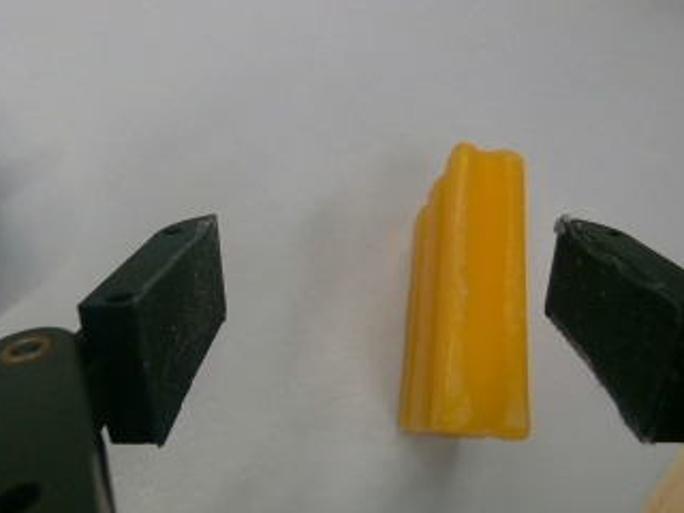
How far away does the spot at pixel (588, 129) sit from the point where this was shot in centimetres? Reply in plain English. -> It's about 27.4 cm away.
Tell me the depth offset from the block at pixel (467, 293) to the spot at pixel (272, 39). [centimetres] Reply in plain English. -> Something like 12.5 cm.
